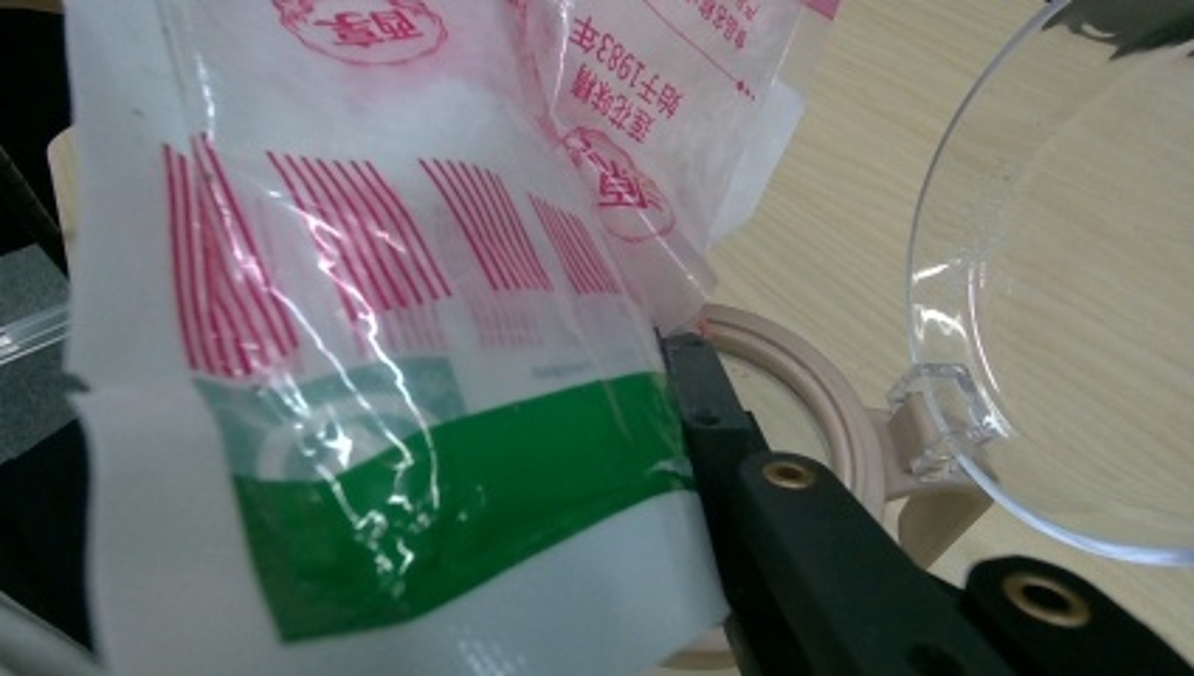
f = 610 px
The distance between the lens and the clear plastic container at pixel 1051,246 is 278mm.
